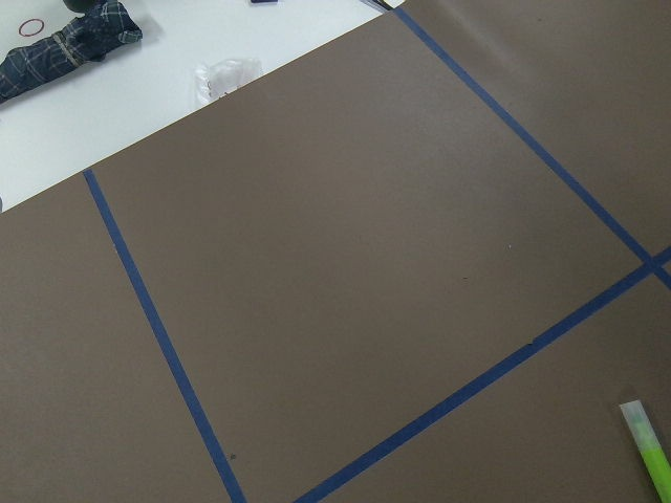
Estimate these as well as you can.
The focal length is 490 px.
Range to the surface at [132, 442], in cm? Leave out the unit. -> 41.0
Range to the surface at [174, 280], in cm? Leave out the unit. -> 46.5
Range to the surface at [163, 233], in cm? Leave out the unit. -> 48.7
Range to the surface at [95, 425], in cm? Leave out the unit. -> 41.8
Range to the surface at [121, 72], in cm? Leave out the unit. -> 71.8
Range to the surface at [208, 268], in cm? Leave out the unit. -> 46.7
